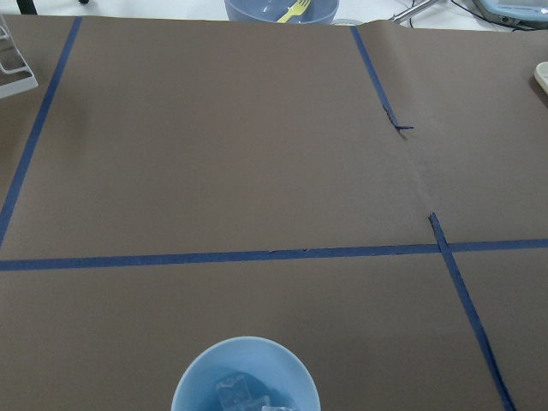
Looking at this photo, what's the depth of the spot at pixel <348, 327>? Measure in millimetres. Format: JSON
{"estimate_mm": 324}
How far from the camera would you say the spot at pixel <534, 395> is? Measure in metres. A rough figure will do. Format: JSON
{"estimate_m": 0.30}
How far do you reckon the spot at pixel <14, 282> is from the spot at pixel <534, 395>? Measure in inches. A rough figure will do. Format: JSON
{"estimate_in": 17}
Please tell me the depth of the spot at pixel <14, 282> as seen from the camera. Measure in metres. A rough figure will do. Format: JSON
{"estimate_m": 0.32}
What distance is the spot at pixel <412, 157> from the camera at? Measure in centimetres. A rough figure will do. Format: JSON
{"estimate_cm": 45}
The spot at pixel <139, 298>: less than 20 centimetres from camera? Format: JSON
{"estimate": false}
